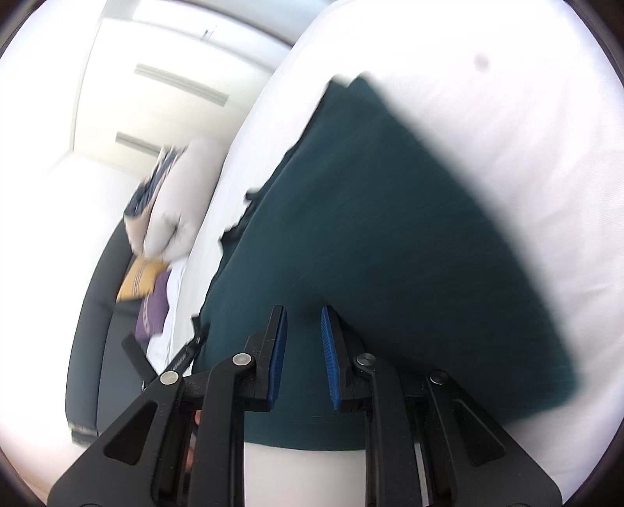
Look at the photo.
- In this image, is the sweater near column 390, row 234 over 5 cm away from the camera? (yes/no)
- Yes.
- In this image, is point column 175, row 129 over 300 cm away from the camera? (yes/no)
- No.
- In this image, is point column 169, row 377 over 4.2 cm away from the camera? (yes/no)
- Yes.
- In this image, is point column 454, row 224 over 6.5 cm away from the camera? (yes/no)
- Yes.
